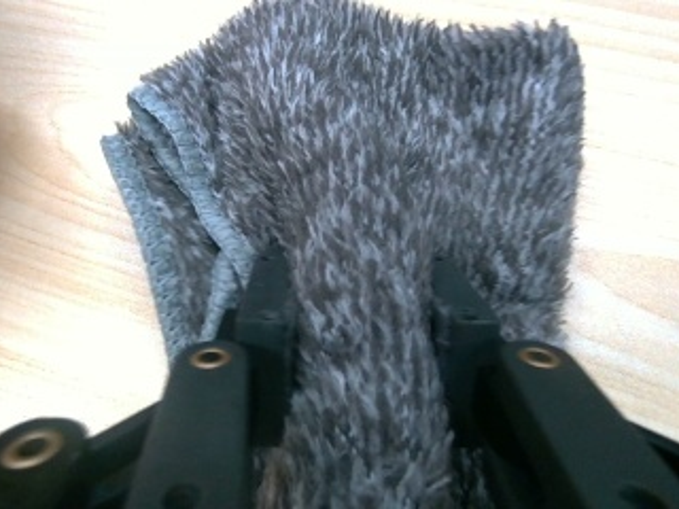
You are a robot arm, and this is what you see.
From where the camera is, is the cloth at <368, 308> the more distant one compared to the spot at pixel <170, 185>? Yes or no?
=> no
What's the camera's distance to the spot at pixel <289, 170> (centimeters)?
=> 9.7
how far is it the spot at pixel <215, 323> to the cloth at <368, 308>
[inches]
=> 1.3
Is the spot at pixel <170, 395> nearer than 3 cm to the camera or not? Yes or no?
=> no
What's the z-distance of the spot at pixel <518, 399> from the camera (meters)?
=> 0.062
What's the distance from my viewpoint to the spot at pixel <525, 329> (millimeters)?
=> 92
